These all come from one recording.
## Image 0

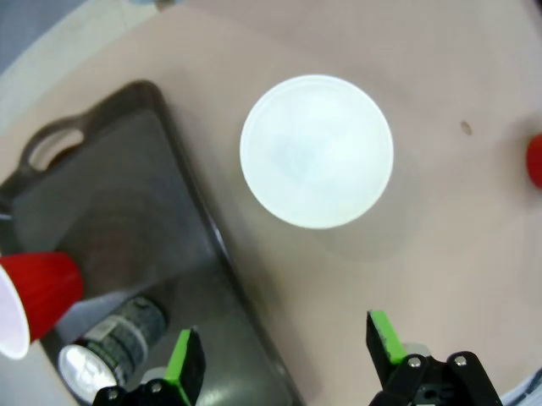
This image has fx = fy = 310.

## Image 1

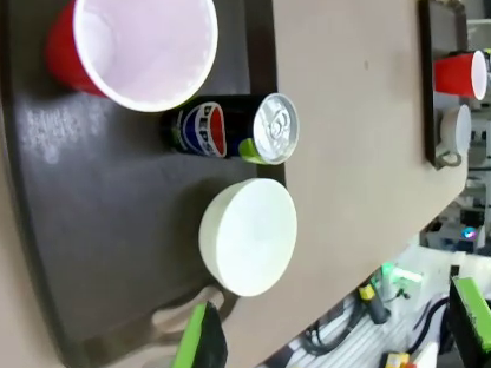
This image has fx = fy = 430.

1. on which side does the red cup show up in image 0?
left
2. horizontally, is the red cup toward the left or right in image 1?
right
